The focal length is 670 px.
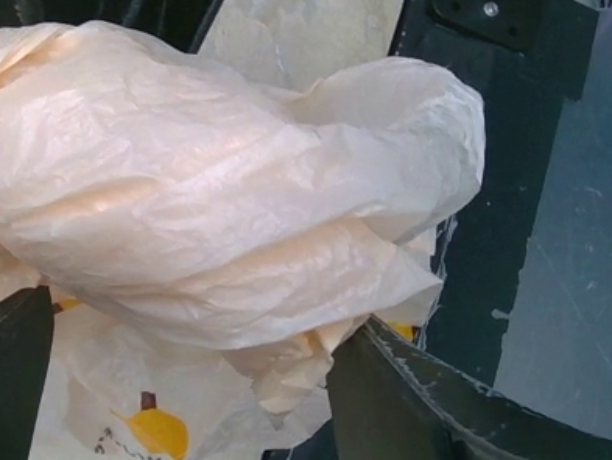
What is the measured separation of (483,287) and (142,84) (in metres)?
0.330

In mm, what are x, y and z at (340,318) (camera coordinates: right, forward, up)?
(5, 114, -15)

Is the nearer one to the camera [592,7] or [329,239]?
[329,239]

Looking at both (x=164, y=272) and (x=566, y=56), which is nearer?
(x=164, y=272)

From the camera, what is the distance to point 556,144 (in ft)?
1.413

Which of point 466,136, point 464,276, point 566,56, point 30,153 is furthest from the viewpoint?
point 566,56

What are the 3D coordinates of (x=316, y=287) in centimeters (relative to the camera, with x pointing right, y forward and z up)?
(0.1, 10.9, -0.9)

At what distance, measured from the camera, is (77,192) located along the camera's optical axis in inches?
3.86

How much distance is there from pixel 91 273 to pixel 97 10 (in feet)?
0.195

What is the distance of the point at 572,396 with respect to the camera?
1.356ft

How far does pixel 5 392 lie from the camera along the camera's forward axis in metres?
0.109

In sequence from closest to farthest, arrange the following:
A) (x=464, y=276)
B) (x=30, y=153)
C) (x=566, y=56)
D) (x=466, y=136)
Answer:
(x=30, y=153) → (x=466, y=136) → (x=464, y=276) → (x=566, y=56)

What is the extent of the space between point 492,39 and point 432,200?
0.336m

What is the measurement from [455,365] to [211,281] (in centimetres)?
31.3

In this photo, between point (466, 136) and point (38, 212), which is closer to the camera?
point (38, 212)

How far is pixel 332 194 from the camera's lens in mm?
106

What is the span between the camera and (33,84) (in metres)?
0.099

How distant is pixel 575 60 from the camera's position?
0.443 meters

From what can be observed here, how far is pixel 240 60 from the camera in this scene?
382 millimetres

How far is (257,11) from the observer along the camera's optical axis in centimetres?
38.8

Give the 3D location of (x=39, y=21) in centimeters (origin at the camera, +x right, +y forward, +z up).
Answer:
(-4.6, 11.0, 3.6)

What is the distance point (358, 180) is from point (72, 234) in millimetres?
46

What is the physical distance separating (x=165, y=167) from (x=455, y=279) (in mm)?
319
